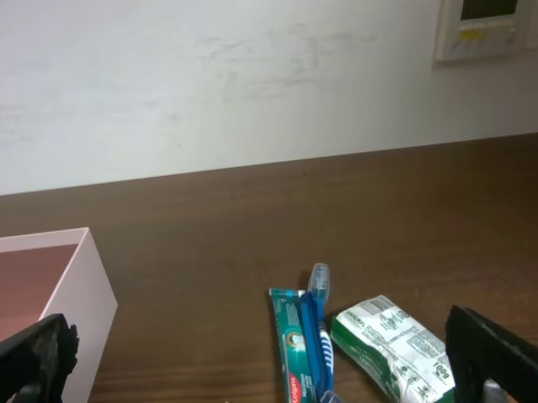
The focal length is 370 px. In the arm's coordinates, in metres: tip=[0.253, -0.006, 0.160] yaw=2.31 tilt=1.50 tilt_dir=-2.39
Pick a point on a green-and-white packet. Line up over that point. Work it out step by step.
Green-and-white packet: pixel (386, 340)
Spot straight below the gripper: below the image
Error right in the image ≈ 0.086 m
Error up in the image ≈ 0.110 m
Image right, in the arm's axes = (cos(yaw), sin(yaw)) = (cos(2.31), sin(2.31)) = (-0.674, 0.739)
Image up, in the arm's axes = (-sin(yaw), cos(yaw)) = (-0.739, -0.674)
Move = error right × image right + error up × image up = 0.086 × (-0.674, 0.739) + 0.110 × (-0.739, -0.674) = (-0.139, -0.011) m
Target = tip + move = (0.253, -0.006) + (-0.139, -0.011) = (0.114, -0.017) m
Length of the move = √((-0.139)² + (-0.011)²) = 0.139 m
Lined up before the move (within 0.02 m)? 0.139 ≥ 0.02, so no
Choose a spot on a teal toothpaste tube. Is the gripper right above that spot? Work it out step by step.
Teal toothpaste tube: pixel (286, 297)
Spot straight below the gripper: below the image
Error right in the image ≈ 0.021 m
Error up in the image ≈ 0.181 m
Image right, in the arm's axes = (cos(yaw), sin(yaw)) = (cos(2.31), sin(2.31)) = (-0.674, 0.739)
Image up, in the arm's axes = (-sin(yaw), cos(yaw)) = (-0.739, -0.674)
Move = error right × image right + error up × image up = 0.021 × (-0.674, 0.739) + 0.181 × (-0.739, -0.674) = (-0.148, -0.106) m
Target = tip + move = (0.253, -0.006) + (-0.148, -0.106) = (0.105, -0.112) m
Length of the move = √((-0.148)² + (-0.106)²) = 0.182 m
Lined up (within 0.02 m)? 0.182 ≥ 0.02, so no
